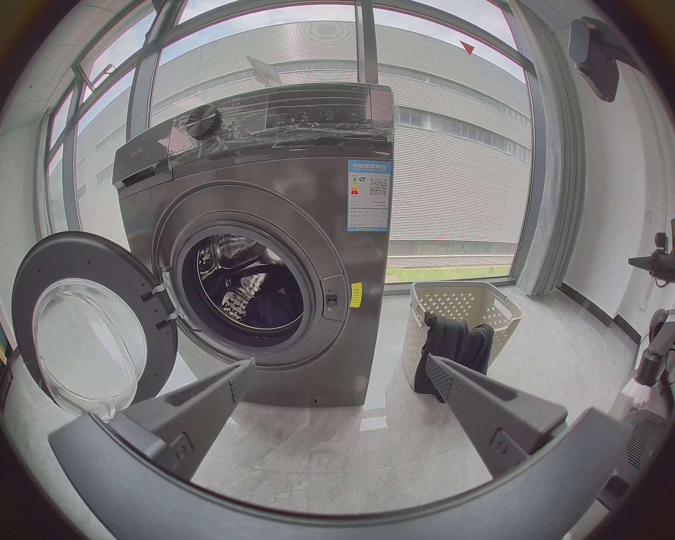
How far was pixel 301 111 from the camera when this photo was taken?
20.5 cm

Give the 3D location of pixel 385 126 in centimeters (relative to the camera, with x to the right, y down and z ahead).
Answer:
(6.8, -20.3, 21.3)

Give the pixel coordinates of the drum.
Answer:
(218, 260)

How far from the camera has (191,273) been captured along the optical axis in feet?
1.179

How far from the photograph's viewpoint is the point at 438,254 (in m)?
1.201

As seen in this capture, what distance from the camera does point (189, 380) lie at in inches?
22.07

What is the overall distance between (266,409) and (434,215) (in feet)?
4.379

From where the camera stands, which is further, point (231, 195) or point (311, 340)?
point (311, 340)

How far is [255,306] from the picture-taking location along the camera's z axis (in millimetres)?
498

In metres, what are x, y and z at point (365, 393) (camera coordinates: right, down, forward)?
(0.089, 0.388, 0.500)

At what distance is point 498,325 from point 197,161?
3.216 feet

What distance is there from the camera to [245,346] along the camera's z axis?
0.407 metres

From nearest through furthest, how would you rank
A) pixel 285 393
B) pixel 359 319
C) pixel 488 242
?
1. pixel 359 319
2. pixel 285 393
3. pixel 488 242

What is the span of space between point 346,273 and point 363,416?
52.9cm

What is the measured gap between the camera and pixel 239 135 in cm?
20.9

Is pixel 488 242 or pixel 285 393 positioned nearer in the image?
pixel 285 393

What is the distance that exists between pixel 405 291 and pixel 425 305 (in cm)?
52.7

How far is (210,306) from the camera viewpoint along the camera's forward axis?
426 mm
